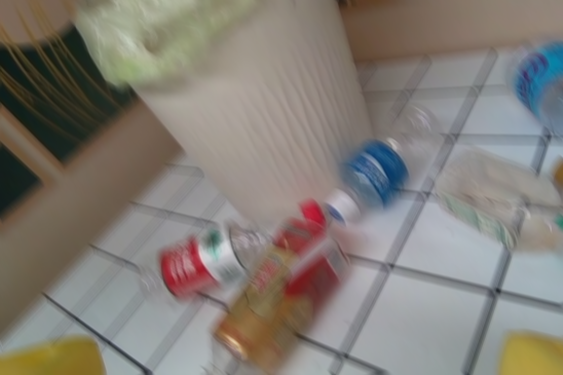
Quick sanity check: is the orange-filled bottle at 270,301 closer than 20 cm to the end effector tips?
No
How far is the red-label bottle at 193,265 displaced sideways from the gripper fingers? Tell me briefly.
Looks like 11.0 cm to the left.
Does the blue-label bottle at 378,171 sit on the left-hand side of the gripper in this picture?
No
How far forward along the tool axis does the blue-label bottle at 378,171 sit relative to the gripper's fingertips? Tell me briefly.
Close to 33.2 cm.
